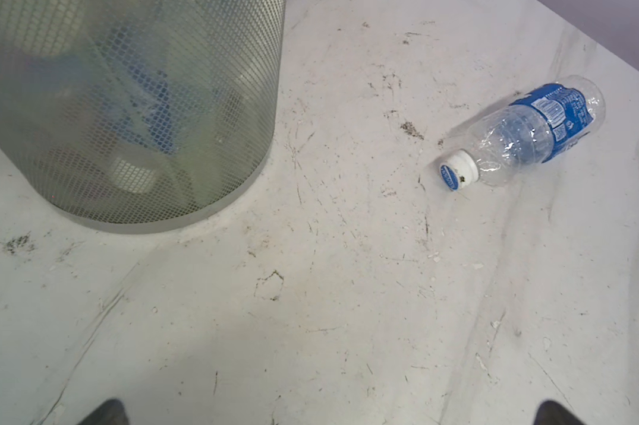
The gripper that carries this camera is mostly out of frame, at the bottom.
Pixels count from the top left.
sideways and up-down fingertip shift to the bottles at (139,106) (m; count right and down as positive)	(-0.110, -0.029)
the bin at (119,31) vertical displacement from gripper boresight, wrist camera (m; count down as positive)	-0.068
